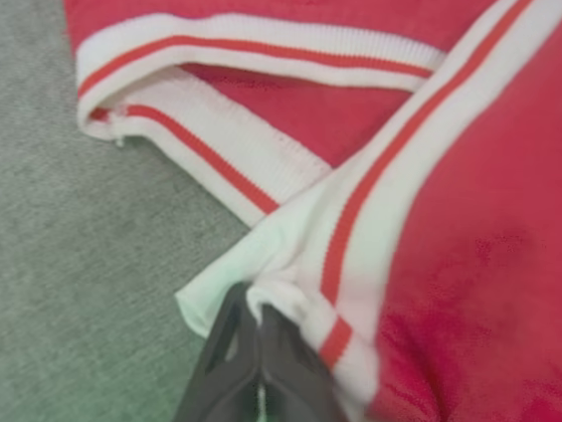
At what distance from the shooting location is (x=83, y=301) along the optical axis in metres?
0.114

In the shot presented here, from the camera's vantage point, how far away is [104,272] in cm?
11.5

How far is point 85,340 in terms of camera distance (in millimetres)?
111

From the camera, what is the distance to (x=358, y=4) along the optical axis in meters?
0.134

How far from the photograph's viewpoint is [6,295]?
11.9 centimetres
